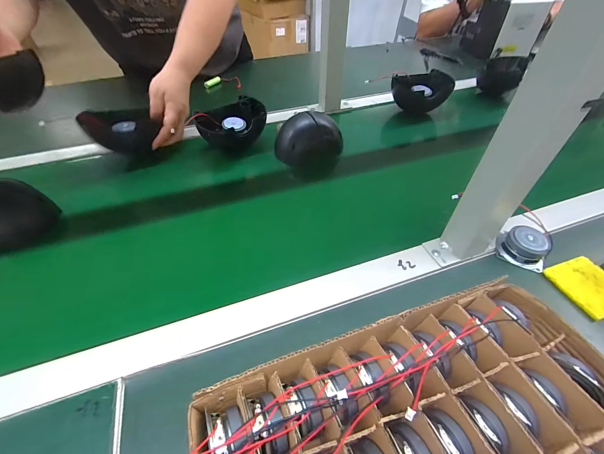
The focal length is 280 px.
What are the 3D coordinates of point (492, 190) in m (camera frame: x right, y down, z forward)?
(0.194, -0.038, 0.286)

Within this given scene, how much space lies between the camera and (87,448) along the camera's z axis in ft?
0.747

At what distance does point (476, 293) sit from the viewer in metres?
0.263

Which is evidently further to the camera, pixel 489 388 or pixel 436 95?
pixel 436 95

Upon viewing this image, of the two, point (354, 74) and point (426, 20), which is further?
point (426, 20)

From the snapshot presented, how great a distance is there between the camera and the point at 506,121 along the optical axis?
0.252 m

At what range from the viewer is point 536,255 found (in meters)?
0.326

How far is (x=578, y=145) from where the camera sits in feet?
2.639

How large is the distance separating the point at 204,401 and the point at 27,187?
42.7 cm

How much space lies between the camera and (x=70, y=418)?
0.238 m

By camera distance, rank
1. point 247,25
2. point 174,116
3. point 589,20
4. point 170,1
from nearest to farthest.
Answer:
point 589,20 → point 174,116 → point 170,1 → point 247,25

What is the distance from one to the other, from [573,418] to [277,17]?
8.861ft

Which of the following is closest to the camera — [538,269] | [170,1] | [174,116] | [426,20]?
[538,269]

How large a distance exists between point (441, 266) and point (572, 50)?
0.229 metres

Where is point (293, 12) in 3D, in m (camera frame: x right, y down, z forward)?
(-0.069, -1.706, 2.220)

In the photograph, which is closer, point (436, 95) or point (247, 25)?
point (436, 95)

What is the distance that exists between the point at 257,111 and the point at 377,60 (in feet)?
2.018

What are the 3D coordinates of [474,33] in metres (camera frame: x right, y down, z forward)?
(0.554, -0.618, 0.894)

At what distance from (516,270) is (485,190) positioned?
125mm

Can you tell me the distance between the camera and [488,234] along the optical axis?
1.096 feet

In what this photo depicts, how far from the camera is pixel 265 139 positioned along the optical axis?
592 millimetres

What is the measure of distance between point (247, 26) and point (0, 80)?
2.283m

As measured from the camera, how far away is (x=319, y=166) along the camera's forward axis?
49.8 cm
